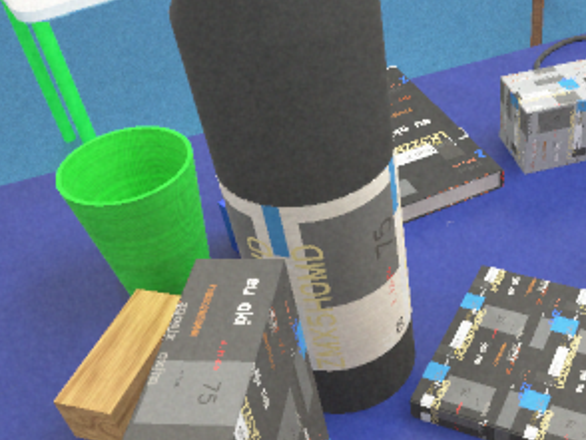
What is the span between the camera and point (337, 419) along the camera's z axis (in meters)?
0.44

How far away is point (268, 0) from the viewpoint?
300 millimetres

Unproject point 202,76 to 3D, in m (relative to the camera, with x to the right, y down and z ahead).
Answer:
(-0.035, -0.057, 0.327)

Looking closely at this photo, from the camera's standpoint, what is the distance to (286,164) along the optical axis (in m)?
0.34

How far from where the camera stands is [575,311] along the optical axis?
0.45m

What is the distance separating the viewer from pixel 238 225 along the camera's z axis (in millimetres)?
382

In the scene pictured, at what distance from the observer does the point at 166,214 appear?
19.29 inches

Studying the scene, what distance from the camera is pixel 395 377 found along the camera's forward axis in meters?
0.44

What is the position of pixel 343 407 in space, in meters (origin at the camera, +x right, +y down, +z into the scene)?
(0.029, 0.109, 0.442)

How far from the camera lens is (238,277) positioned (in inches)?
11.96

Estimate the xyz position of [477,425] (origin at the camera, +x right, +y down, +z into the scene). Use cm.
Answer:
(10.1, 11.3, 40.8)

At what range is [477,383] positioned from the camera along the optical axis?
0.43 metres
